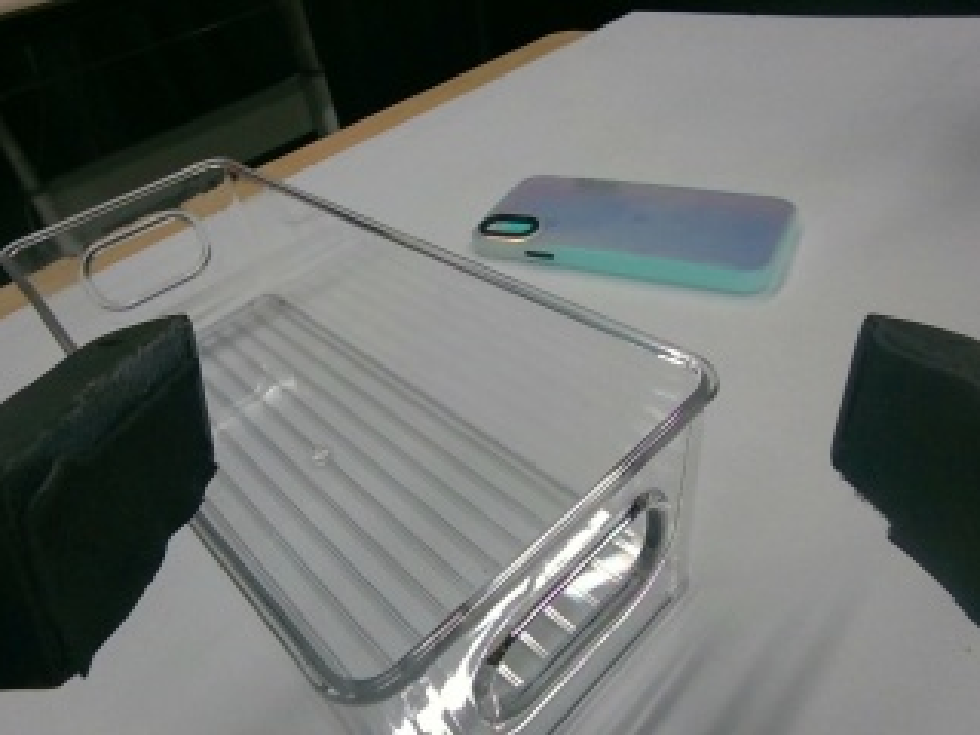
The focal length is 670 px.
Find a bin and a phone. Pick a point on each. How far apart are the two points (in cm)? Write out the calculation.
Bin: at (408, 460), depth: about 23.6 cm
Phone: at (644, 231), depth: about 32.4 cm
Gap in the image plane: about 14.6 cm
Depth gap = 32.4 - 23.6 = 8.8 cm
Distance = sqrt(gap in the image plane^2 + depth gap^2) = sqrt(14.6^2 + 8.8^2) = 17.0 cm
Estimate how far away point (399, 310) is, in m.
0.293
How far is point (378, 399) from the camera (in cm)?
26.5
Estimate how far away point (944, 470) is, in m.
0.071
